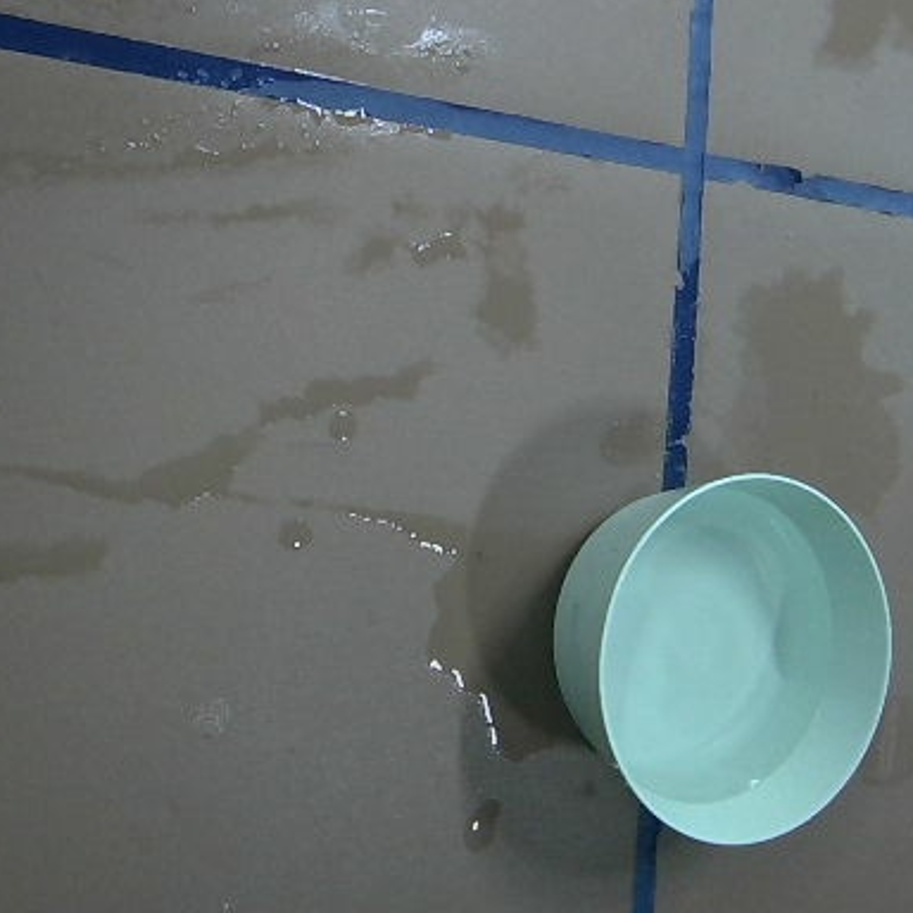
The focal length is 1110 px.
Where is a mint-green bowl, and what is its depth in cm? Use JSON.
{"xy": [723, 609], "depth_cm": 39.8}
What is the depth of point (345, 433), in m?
0.357
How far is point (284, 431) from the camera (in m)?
0.349
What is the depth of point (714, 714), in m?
0.394
